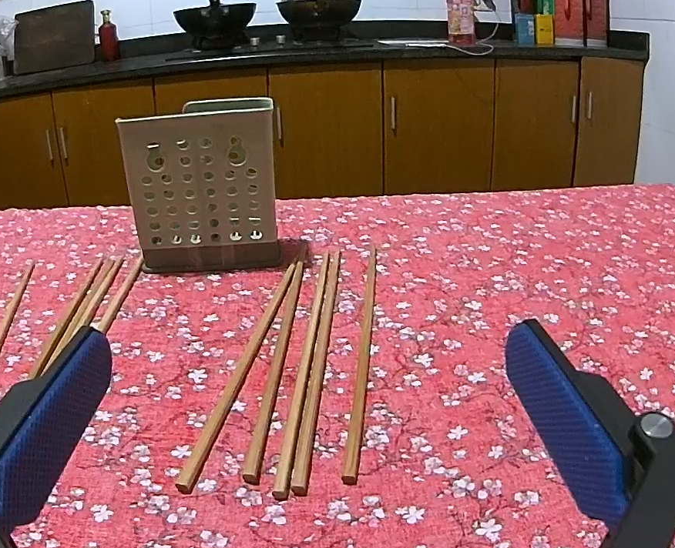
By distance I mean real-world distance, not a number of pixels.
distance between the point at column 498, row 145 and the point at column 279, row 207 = 131 cm
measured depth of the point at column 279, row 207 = 56 cm
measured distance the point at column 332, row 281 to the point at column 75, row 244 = 29 cm
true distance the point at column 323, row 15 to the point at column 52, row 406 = 173 cm
